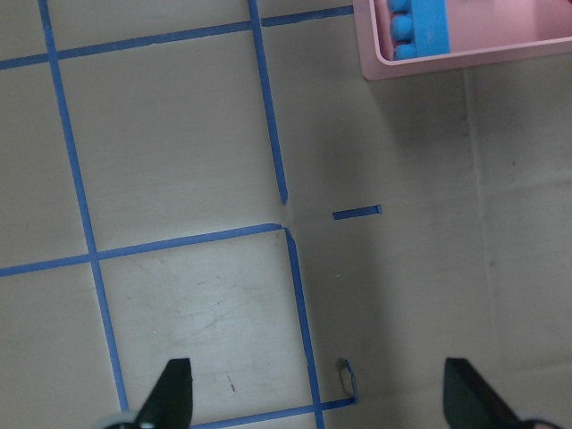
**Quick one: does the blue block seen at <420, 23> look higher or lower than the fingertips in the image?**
higher

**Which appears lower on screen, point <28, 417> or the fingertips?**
point <28, 417>

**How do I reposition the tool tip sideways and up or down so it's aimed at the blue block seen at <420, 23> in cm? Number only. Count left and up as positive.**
[-13.1, 23.5]

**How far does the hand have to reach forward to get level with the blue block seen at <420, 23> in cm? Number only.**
32.7

